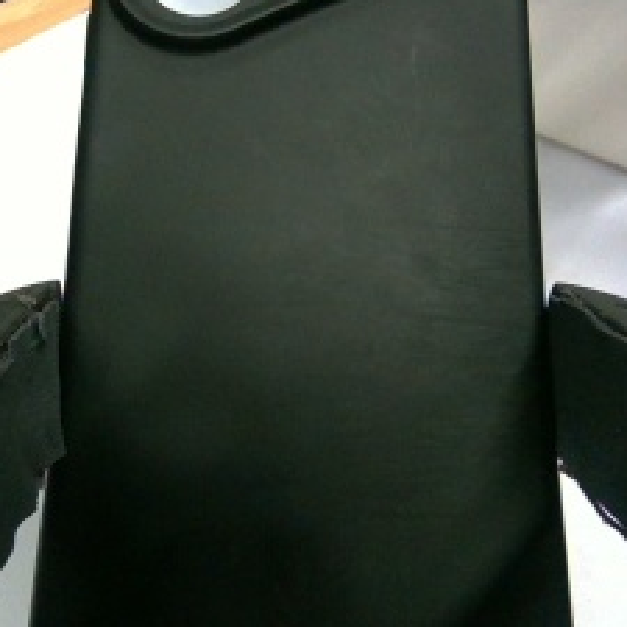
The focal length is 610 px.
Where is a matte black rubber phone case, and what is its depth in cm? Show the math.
Location: (305, 486)
Endpoints: (65, 298), (542, 298)
Apparent span = 542 - 65 = 477 px
Physical span ~ 6.8 cm
Distance from the camera = focal length * physical span / apparent span = 610 * 6.8 / 477 = 8.7 cm
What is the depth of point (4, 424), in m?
0.07
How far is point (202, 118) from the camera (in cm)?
9.0
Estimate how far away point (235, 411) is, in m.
0.08
